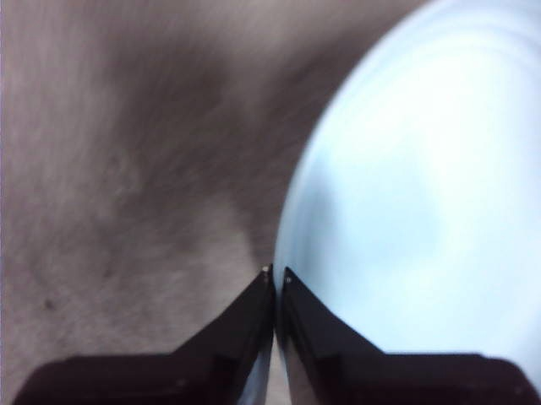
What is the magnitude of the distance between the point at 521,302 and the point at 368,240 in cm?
8.3

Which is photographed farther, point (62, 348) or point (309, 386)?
point (62, 348)

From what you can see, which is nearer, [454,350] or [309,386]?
[309,386]

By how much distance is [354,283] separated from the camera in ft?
0.494

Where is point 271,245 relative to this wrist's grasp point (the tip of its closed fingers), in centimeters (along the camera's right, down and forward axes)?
(-0.2, -0.5, 5.9)

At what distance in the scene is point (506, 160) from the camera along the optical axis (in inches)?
6.46

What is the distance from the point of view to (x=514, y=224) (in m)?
0.170

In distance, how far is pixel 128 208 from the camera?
7.41 inches

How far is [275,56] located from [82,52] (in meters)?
0.098

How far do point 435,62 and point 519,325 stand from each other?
0.401 feet

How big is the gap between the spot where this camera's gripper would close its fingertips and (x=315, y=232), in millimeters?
24

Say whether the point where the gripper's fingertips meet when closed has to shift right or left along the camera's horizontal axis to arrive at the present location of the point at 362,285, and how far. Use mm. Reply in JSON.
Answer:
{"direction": "right", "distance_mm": 34}

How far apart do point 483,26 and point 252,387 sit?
14.8 centimetres

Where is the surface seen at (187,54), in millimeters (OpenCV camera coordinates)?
(-47, -78, 200)

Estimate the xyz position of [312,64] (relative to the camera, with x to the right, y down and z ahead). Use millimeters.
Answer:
(19, -74, 205)

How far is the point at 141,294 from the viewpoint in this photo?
185mm

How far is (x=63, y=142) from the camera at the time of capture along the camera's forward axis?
189 mm

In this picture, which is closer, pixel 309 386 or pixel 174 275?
pixel 309 386

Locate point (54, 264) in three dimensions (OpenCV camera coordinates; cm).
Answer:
(-10.5, 2.9, 18.2)

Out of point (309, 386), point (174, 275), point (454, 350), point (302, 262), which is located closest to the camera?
point (309, 386)

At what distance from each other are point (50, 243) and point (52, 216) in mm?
13

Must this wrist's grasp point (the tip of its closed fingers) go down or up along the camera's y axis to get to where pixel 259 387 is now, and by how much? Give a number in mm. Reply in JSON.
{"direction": "down", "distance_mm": 20}

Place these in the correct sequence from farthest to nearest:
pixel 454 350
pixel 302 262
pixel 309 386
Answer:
pixel 454 350, pixel 302 262, pixel 309 386

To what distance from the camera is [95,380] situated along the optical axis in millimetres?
53

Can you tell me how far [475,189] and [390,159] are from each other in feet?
0.141

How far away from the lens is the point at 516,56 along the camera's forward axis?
0.155 metres

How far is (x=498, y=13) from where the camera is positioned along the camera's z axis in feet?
0.473
